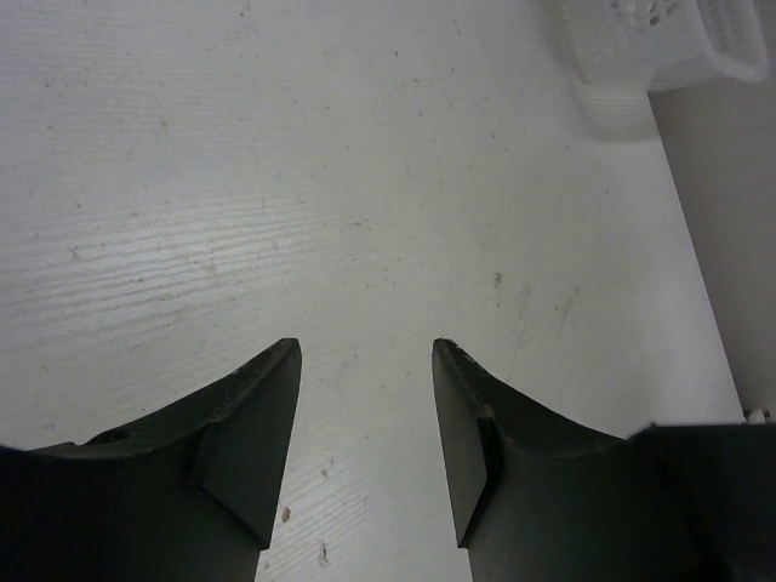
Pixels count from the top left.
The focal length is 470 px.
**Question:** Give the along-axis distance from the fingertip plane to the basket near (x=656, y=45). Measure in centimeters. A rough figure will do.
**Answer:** 33 centimeters along the approach axis.

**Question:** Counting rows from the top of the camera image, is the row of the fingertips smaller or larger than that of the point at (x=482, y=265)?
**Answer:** The row number is larger for the fingertips.

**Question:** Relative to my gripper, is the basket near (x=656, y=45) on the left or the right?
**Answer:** right

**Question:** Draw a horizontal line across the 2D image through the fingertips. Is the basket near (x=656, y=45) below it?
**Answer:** No.

